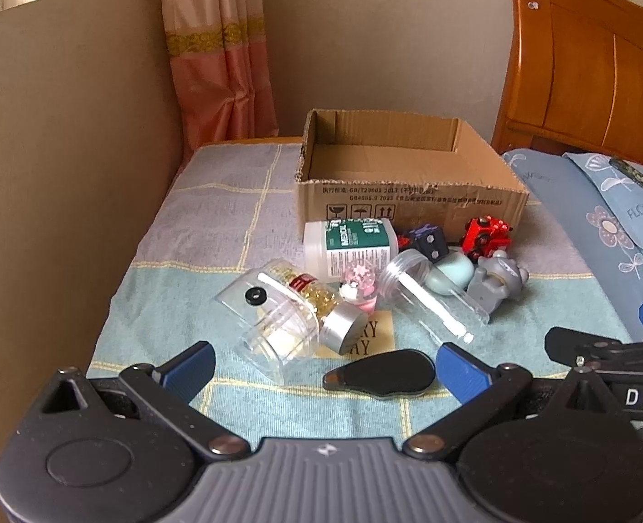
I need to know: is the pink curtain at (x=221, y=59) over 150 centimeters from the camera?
No.

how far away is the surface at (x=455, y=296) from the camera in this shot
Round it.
31 centimeters.

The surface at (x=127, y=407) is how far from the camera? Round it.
8 centimeters.

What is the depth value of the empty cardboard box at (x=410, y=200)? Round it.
32 centimeters.

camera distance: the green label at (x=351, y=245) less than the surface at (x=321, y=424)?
No.

